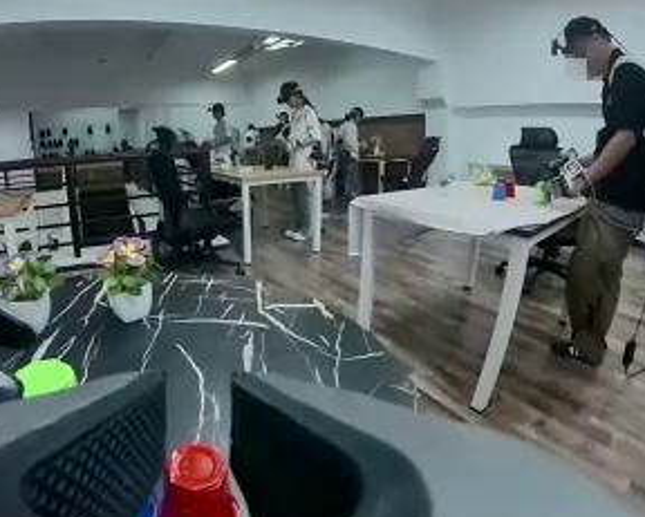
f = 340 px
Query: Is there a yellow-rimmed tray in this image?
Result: nope
